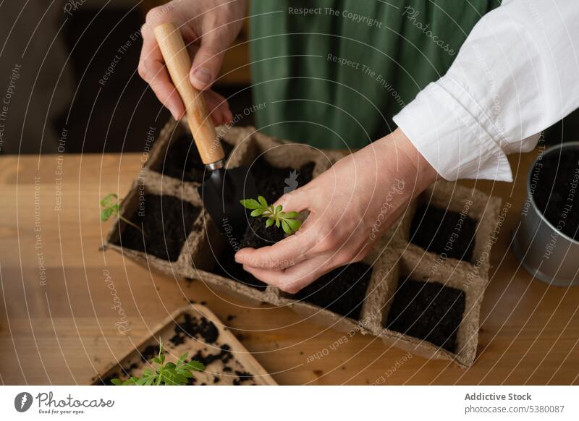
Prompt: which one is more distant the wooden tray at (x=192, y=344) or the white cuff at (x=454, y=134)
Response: My answer is the wooden tray.

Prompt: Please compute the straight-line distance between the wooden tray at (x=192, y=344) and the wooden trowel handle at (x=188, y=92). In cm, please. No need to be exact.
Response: ~26cm

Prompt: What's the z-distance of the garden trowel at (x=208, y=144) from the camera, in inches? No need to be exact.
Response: Around 24in.

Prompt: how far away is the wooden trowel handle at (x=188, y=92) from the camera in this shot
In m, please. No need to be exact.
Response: About 0.59m from the camera.

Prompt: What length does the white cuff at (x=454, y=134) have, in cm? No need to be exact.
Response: It's about 11cm long.

